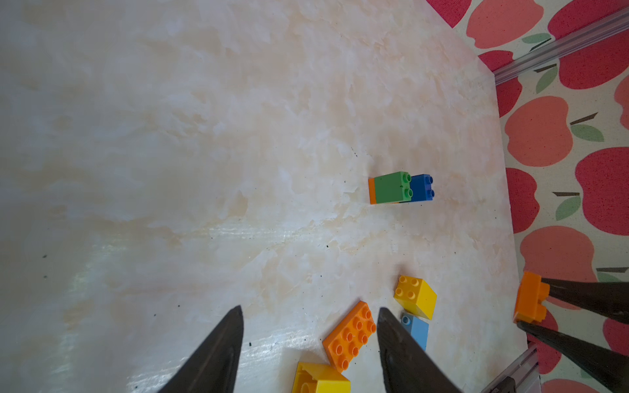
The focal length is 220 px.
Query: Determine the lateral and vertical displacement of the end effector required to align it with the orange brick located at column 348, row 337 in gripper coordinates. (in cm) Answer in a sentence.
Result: Aligning the claw with the orange brick located at column 348, row 337 in the gripper's own frame takes 3.9 cm to the right and 13.8 cm down.
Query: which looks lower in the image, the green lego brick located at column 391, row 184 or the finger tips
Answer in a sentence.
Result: In the image, the finger tips appear lower than the green lego brick located at column 391, row 184.
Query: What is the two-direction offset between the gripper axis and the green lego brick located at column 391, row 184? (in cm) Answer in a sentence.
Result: The in-plane displacement from the gripper axis to the green lego brick located at column 391, row 184 amounts to 9.6 cm to the right and 2.1 cm down.
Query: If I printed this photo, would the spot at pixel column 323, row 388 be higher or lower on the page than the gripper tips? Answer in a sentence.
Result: In the photo, the spot at pixel column 323, row 388 appears lower than the gripper tips.
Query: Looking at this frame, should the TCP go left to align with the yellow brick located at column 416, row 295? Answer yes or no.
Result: No.
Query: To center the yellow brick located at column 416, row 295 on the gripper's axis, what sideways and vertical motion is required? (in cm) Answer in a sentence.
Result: In gripper coordinates, pointing the fingers straight at the yellow brick located at column 416, row 295 calls for a shift of 13.0 cm to the right and 13.9 cm down.
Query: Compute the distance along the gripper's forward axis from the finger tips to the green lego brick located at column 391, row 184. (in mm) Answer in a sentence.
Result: Along the gripper's pointing direction, the green lego brick located at column 391, row 184 lies ahead of the fingertips by 171 mm.
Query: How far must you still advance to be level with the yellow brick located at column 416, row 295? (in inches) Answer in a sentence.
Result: The fingertips would come level with the yellow brick located at column 416, row 295 after a forward move of 4.9 in.
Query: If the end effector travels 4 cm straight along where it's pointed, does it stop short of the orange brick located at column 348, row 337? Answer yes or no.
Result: Yes.
